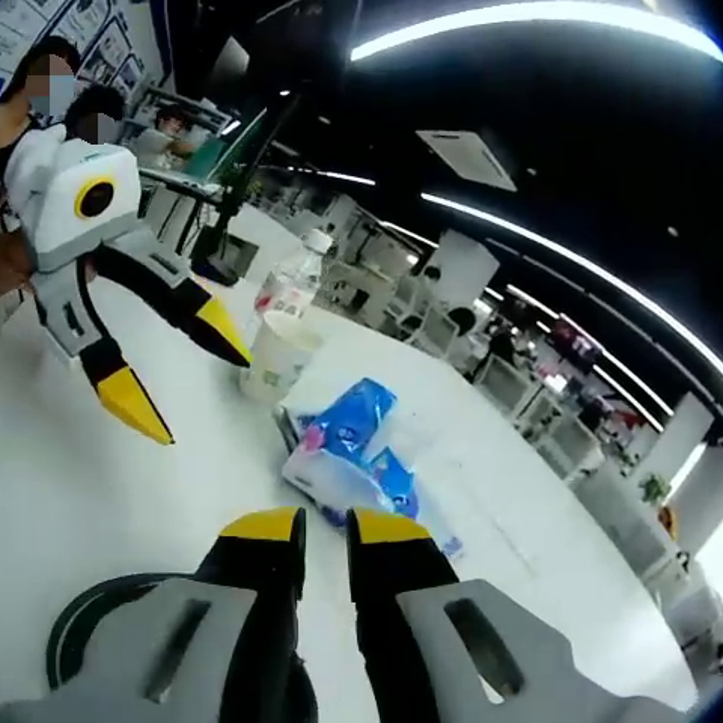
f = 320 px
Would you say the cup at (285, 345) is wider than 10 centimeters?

no

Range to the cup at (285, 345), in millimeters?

300 millimeters

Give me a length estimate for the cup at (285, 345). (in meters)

0.098 meters

